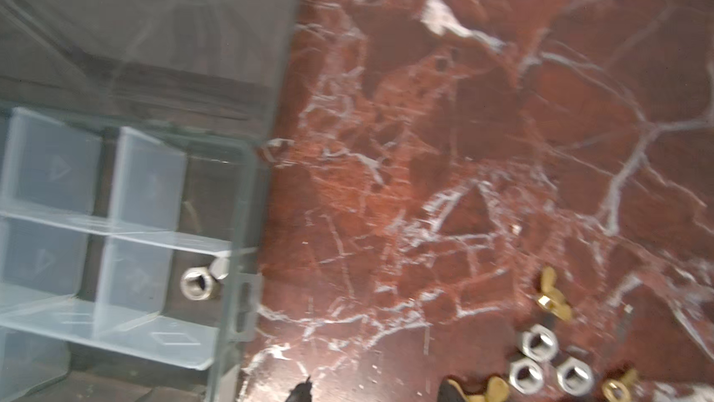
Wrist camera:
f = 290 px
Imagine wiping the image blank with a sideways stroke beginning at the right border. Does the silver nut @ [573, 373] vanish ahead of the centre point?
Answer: yes
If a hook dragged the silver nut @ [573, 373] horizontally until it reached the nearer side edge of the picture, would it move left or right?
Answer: right
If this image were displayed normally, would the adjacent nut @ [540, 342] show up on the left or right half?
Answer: right
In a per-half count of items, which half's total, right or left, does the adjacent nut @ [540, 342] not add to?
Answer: left
